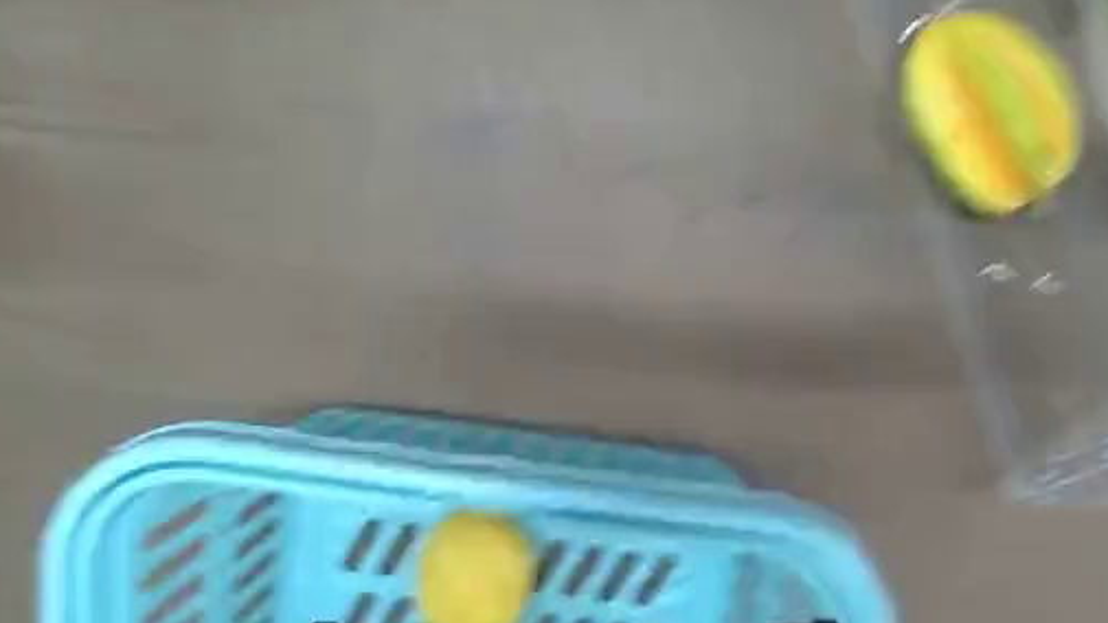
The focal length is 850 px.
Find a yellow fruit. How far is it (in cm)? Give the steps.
Pixel: (477, 560)
Opposite edges: (417, 575), (530, 592)
Span in the image = √((530 - 417)² + (592 - 575)²) = 114 px
True span ≈ 6.1 cm
Depth = focal length × true span / span in the image = 850 × 6.1 / 114 = 45.5 cm
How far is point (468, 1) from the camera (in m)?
0.44
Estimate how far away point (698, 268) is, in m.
0.47
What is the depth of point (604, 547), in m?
0.51
